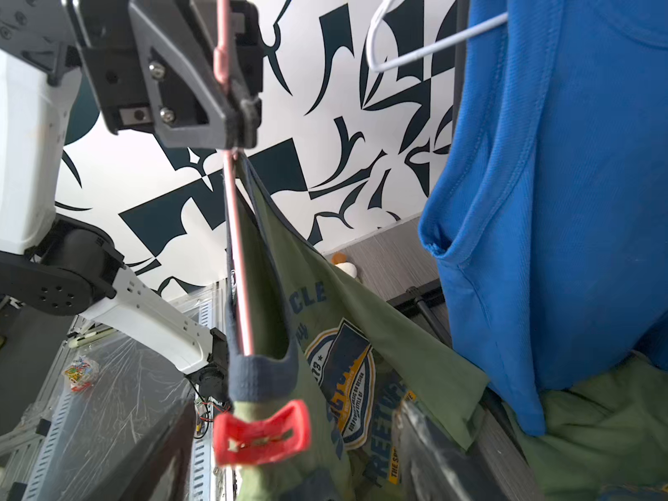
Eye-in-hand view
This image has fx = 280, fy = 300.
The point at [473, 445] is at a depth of 17.0 in.
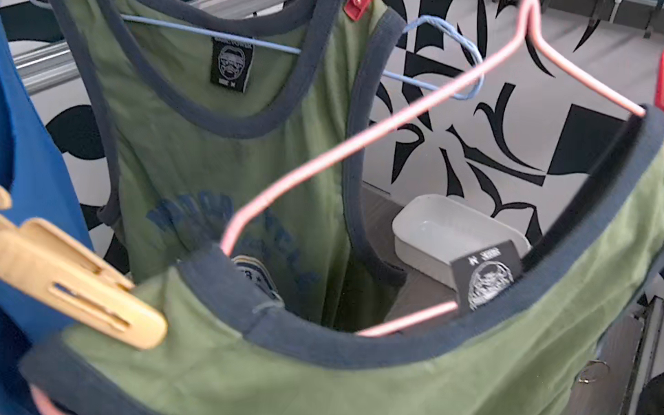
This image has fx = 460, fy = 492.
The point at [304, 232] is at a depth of 16.8 in.
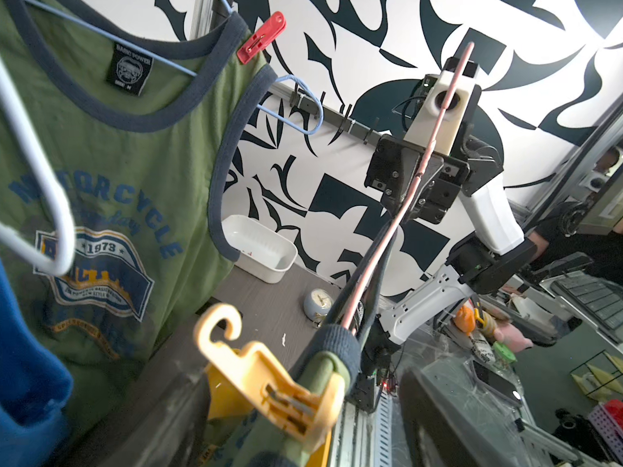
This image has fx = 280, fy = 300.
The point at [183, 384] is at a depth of 3.4 in.
